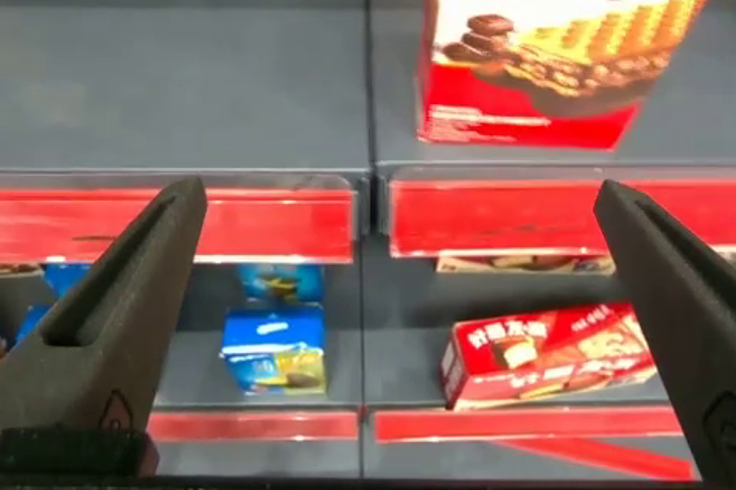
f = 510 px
The real width of the blue cracker box at column 274, row 339 is roughly ten centimetres.
Going straight from the wafer box at column 565, row 7 to the blue cracker box at column 274, row 339 covers forty centimetres.
